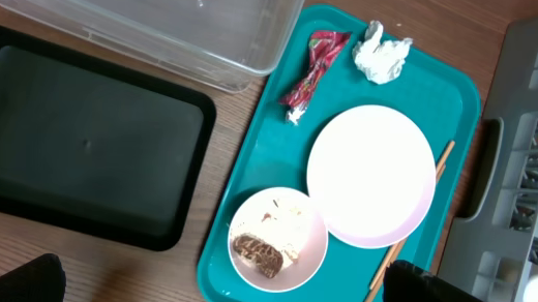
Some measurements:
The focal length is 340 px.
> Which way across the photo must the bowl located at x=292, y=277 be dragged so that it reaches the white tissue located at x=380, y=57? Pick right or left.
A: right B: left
A
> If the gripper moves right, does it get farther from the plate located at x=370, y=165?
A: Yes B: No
B
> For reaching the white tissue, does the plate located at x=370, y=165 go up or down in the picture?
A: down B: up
B
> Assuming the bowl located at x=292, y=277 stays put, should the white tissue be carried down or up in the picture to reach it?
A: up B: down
B
